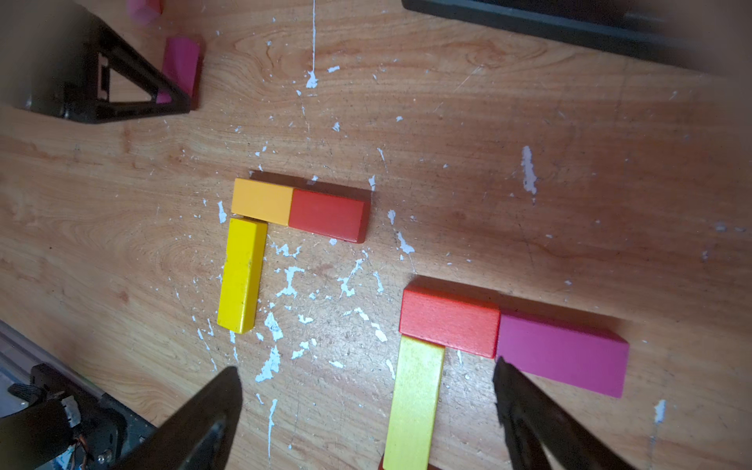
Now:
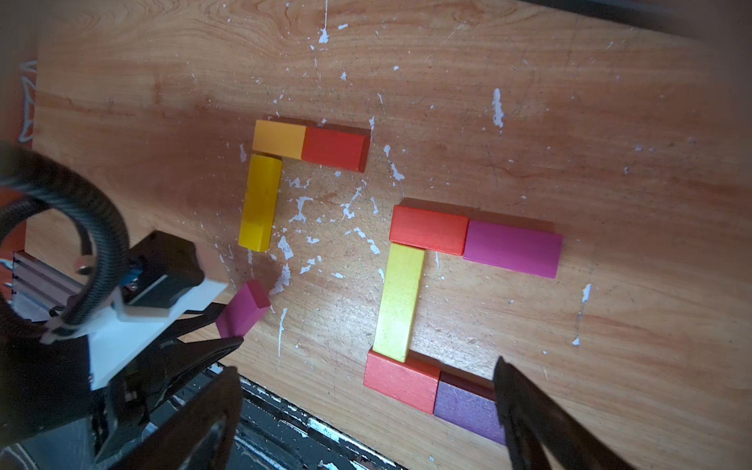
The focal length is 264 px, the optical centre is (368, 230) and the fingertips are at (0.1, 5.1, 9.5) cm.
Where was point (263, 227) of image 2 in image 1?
[246, 305]
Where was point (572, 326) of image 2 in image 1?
[642, 454]
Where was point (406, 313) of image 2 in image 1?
[424, 421]
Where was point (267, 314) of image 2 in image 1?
[254, 404]
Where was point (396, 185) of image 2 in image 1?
[405, 259]
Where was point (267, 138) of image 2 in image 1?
[248, 200]
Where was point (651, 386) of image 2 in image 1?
out of view
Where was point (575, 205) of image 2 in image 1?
[638, 296]
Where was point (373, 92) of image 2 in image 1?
[372, 146]
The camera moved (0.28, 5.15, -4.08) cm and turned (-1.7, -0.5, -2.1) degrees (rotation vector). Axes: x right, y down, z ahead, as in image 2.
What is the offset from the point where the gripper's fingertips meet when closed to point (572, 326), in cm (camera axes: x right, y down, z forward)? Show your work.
In image 1: (642, 454)
Lens distortion: small
Without the rotation = (642, 454) rotated by (1.7, 0.5, 2.1) degrees = (632, 452)
Disparity in y = 452 - 326 = 126 px
Pixels from centre = 452 - 230 = 222 px
Depth = (focal length · move down - pixels from centre · move ahead) / disparity = (264 · 5.15 - 222 · (-4.08)) / 126 = (1359.6 - (-905.76)) / 126 = 2265.36 / 126 = 18.0 cm
Right of the camera ≈ 13.9 cm
Down from the camera ≈ 6.2 cm
Offset = (right, down, depth) - fingertips = (13.9, 6.2, 18.0) - (0.1, 5.1, 9.5) = (13.8, 1.1, 8.5) cm
Between the fingers? no
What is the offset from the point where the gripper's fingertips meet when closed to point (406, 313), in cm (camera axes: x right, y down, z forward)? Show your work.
In image 1: (424, 421)
Lens distortion: small
Without the rotation = (424, 421) rotated by (1.7, 0.5, 2.1) degrees = (418, 412)
Disparity in y = 412 - 313 = 99 px
Pixels from centre = 412 - 230 = 182 px
Depth = (focal length · move down - pixels from centre · move ahead) / disparity = (264 · 5.15 - 182 · (-4.08)) / 99 = (1359.6 - (-742.56)) / 99 = 2102.16 / 99 = 21.2 cm
Right of the camera ≈ 3.0 cm
Down from the camera ≈ 6.2 cm
Offset = (right, down, depth) - fingertips = (3.0, 6.2, 21.2) - (0.1, 5.1, 9.5) = (2.9, 1.1, 11.7) cm
Between the fingers? no
